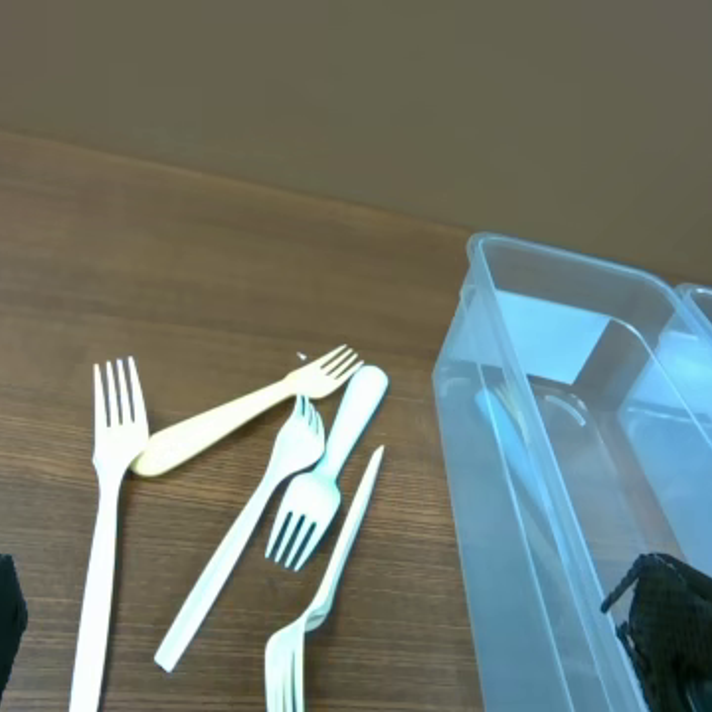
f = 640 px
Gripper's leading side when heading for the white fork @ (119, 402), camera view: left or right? left
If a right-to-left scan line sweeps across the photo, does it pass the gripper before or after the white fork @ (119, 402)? before
